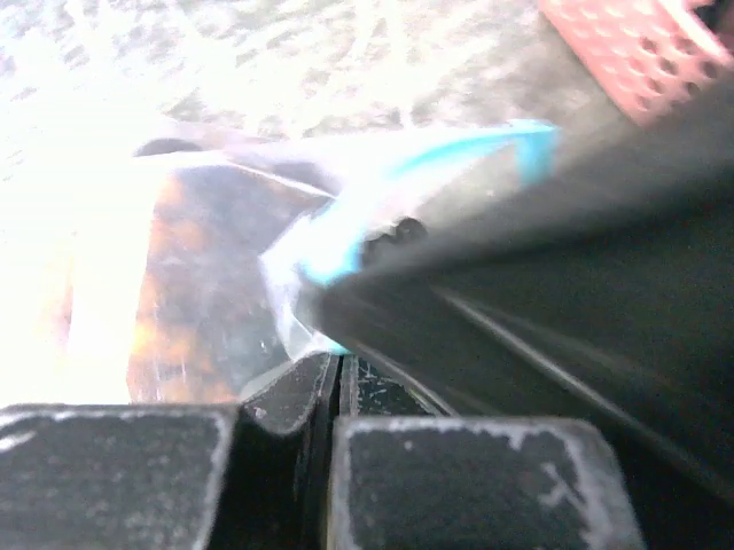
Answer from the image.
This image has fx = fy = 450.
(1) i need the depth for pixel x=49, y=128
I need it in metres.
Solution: 0.332 metres.
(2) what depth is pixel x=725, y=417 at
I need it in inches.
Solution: 2.3 inches.
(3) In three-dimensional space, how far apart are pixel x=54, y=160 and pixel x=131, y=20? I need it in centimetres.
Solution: 12.6 centimetres.
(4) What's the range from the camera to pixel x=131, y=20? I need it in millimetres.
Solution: 346 millimetres.
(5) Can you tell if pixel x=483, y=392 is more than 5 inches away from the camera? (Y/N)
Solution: N.
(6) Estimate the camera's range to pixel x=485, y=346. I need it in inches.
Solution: 3.0 inches.
